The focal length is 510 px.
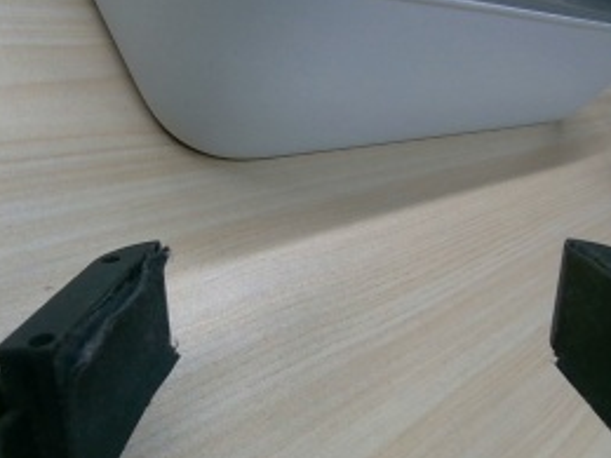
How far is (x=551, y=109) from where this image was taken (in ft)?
0.945

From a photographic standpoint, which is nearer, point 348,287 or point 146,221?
point 146,221

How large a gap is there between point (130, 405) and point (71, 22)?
154 millimetres

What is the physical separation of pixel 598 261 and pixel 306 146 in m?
0.124

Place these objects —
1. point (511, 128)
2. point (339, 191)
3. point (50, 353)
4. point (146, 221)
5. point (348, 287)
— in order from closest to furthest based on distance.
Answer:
point (50, 353) < point (146, 221) < point (348, 287) < point (339, 191) < point (511, 128)

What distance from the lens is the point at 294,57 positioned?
5.52 inches

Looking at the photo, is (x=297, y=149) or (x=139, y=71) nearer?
(x=139, y=71)

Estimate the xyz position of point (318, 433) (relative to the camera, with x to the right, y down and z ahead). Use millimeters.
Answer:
(4, 55, 138)

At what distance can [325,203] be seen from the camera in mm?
191

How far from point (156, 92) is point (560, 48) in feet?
0.552

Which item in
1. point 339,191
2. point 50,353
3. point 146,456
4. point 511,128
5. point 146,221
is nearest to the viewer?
point 50,353

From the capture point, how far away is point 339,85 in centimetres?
16.2

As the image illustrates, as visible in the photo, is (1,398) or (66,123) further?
(66,123)

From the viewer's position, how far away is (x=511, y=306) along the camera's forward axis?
20.9 centimetres

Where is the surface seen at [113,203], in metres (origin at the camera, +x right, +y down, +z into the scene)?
(-0.055, -0.007, 0.149)

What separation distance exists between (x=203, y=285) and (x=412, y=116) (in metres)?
0.114

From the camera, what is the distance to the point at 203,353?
136mm

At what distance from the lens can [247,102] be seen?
0.152 meters

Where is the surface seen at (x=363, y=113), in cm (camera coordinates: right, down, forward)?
(2.1, -4.2, 18.7)

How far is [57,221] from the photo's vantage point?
13.8cm

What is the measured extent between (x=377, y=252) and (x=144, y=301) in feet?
0.385

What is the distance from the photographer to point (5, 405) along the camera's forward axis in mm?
63

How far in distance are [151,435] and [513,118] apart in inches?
9.48
